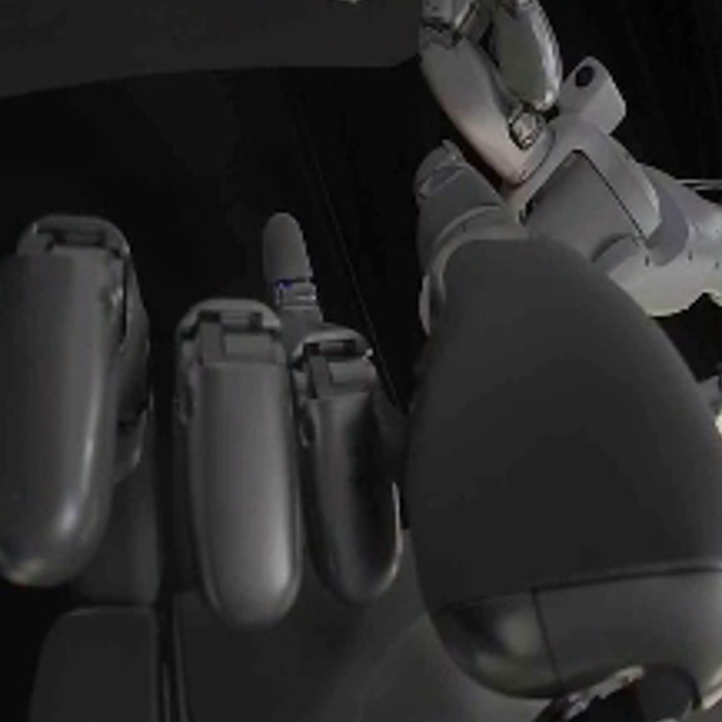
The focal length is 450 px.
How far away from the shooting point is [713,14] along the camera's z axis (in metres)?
0.95

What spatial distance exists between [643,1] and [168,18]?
1381 mm

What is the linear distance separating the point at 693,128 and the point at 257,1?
57.31 inches

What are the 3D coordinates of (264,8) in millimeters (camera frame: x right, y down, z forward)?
(-90, -242, 333)

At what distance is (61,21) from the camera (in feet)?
0.67

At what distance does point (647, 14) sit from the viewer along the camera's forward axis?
99.1 cm

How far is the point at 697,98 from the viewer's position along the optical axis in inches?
41.86

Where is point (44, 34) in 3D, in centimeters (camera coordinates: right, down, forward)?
(-20.3, -15.2, 20.7)

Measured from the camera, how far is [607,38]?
1.03 m

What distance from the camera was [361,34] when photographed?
20.80 inches

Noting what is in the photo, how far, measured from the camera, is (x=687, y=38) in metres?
1.00

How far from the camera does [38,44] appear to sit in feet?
0.69

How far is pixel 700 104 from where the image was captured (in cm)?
106.9

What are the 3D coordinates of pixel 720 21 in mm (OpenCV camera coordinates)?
(1155, -838, 951)
